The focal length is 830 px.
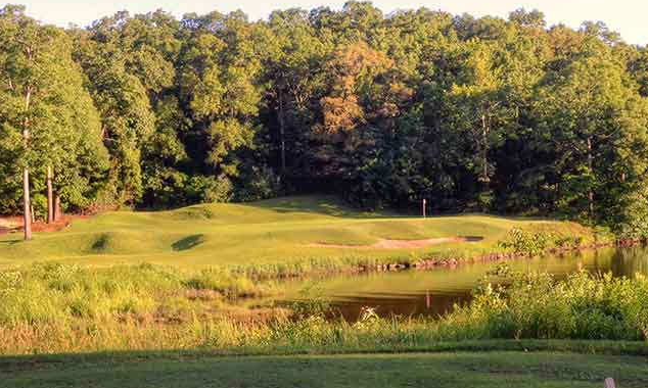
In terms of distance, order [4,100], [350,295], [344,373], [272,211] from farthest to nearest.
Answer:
[272,211] → [4,100] → [350,295] → [344,373]

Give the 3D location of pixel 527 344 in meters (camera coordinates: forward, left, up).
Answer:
(15.01, -3.66, -2.71)

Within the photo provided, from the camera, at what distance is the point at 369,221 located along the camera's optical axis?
58073mm

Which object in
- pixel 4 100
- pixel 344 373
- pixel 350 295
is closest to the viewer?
pixel 344 373

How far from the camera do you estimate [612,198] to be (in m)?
60.2

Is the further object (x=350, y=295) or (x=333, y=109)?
(x=333, y=109)

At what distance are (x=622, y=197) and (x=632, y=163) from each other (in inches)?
124

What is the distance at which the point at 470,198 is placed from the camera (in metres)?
76.3

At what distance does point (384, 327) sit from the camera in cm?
1960

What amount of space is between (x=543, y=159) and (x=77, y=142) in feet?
131

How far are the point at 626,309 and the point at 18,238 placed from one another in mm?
44195

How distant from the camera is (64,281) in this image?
29.7 meters

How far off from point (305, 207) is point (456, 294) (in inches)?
1693

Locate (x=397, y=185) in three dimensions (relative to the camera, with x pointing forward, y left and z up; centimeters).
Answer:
(7585, -663, 78)

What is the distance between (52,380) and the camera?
11.7m

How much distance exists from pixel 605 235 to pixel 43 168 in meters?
39.4

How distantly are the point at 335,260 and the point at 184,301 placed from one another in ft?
45.8

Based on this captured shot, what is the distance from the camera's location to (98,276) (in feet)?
104

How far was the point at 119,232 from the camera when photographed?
50.6 meters

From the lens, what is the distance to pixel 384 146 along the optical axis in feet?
258

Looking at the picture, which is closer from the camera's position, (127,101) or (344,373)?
(344,373)

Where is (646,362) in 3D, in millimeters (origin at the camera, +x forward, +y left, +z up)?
(12809, -4923, -2587)

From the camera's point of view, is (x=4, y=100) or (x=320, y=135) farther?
(x=320, y=135)
